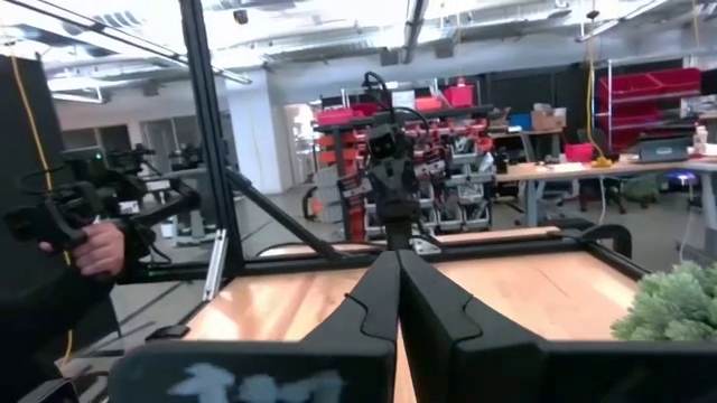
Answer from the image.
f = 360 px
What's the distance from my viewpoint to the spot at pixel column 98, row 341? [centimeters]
approx. 211.9 centimeters
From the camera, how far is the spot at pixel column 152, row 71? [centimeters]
approx. 456.1 centimeters
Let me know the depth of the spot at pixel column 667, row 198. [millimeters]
approx. 3483 millimeters
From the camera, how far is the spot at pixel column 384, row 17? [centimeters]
approx. 425.8 centimeters
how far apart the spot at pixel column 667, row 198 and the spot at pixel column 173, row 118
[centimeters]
approx. 559.2 centimeters
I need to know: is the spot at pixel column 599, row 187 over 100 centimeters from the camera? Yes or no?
yes
